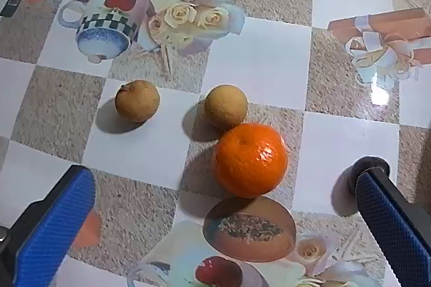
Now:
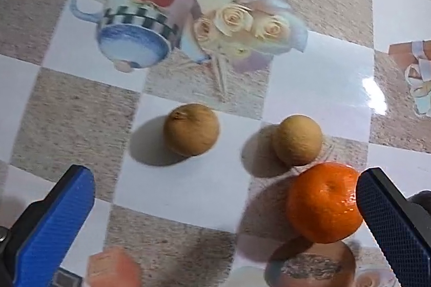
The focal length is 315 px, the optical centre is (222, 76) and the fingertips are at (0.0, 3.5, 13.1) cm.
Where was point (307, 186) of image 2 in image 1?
[223, 142]
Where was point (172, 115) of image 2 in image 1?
[120, 88]
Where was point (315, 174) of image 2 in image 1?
[231, 132]
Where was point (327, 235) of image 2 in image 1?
[240, 185]
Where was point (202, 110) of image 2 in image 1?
[142, 83]
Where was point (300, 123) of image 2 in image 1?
[222, 90]
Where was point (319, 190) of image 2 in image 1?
[231, 143]
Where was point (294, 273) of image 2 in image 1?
[232, 232]
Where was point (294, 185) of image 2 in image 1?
[219, 144]
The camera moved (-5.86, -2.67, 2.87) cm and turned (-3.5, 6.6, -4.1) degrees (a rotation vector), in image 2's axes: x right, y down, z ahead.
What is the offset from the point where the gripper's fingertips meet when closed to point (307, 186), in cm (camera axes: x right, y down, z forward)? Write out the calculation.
Same point in image 1: (223, 142)
Lens distortion: large, but it has little effect on this depth
Corrected for the turn = (223, 142) rotated by (3.5, -6.6, 4.1) degrees = (183, 121)
Shift in x = 183 - 307 = -124 px
Pixels from centre = 183 - 222 = -39 px
Depth = (focal length × move right - pixels from centre × move ahead) / shift = (315 × (-5.86) - (-39) × 2.87) / (-124) = (-1845.9 - (-111.93)) / (-124) = -1733.97 / (-124) = 14.0 cm
Right of the camera ≈ 4.0 cm
Down from the camera ≈ 5.3 cm
From the fingertips = (right, down, depth) - fingertips = (4.0, 5.3, 14.0) - (0.0, 3.5, 13.1) = (4.0, 1.8, 0.9) cm
If I closed now, would that point be between the fingertips? no
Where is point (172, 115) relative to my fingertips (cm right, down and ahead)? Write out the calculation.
Same point in image 1: (120, 88)
Lens distortion: small
Corrected for the turn = (120, 88) rotated by (3.5, -6.6, 4.1) degrees = (78, 60)
Shift in x = 78 - 172 = -94 px
Pixels from centre = 78 - 222 = -144 px
Depth = (focal length × move right - pixels from centre × move ahead) / shift = (315 × (-5.86) - (-144) × 2.87) / (-94) = (-1845.9 - (-413.28)) / (-94) = -1432.62 / (-94) = 15.2 cm
Right of the camera = (x - centre x) × depth / focal length = (172 - 222) × 15.2 / 315 = -2.4 cm
Down from the camera = (y - centre y) × depth / focal length = (115 - 76) × 15.2 / 315 = 1.9 cm
From the fingertips = (right, down, depth) - fingertips = (-2.4, 1.9, 15.2) - (0.0, 3.5, 13.1) = (-2.4, -1.6, 2.1) cm
If I closed now, would that point be between the fingertips? no
